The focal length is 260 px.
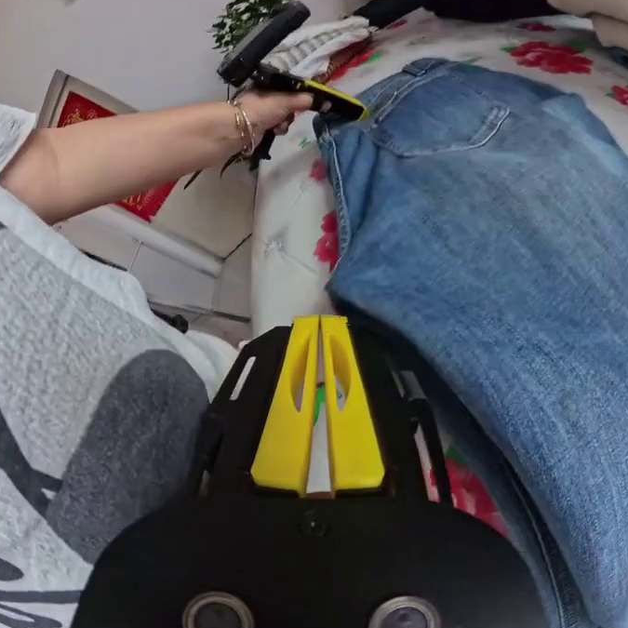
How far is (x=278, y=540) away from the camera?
1.57 inches

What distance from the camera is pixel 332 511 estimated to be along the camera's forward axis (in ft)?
0.15

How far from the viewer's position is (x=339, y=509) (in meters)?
0.05

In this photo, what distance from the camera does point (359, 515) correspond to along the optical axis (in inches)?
1.76
